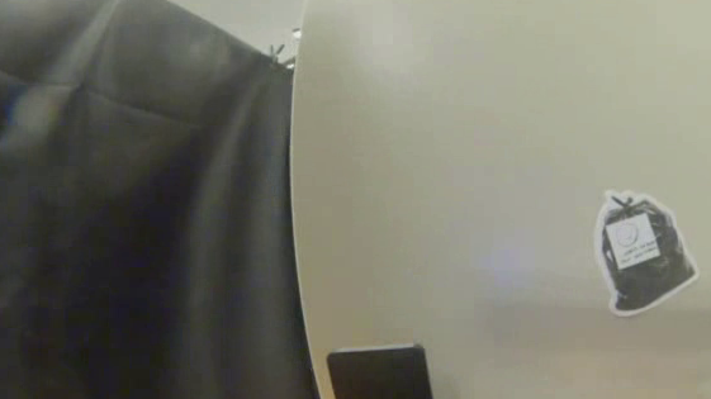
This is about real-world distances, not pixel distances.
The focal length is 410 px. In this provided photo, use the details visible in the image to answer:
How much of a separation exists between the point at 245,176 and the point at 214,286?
0.293 m

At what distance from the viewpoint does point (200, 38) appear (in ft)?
2.762

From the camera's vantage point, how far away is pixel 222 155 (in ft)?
2.930

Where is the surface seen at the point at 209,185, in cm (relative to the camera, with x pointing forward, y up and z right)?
(84.0, 4.1, -31.1)

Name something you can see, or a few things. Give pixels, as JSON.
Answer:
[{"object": "pale shoe cabinet door", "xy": [596, 162]}]

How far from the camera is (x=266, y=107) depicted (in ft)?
3.469

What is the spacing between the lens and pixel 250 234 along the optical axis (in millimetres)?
912

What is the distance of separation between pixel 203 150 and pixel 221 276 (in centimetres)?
29.5

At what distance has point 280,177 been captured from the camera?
103.5 centimetres

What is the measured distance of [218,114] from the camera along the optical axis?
0.897 meters

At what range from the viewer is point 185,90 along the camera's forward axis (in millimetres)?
798

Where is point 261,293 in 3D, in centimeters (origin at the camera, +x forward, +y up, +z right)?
(88.5, -22.2, -21.6)

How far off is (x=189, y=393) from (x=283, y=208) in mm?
534

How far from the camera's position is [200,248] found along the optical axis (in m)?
0.784
